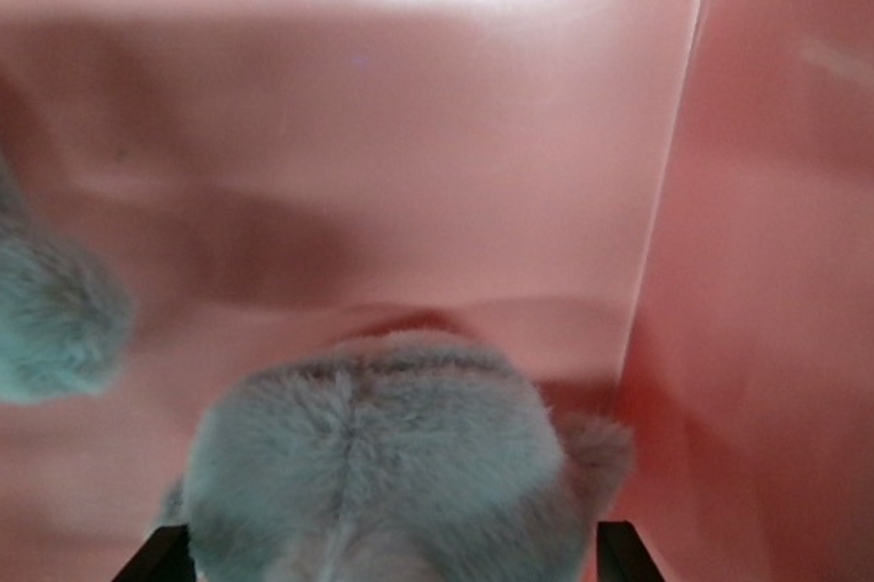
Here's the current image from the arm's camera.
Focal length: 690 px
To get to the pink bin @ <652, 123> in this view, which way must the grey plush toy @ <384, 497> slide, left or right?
right
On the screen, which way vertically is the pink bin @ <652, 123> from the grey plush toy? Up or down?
up
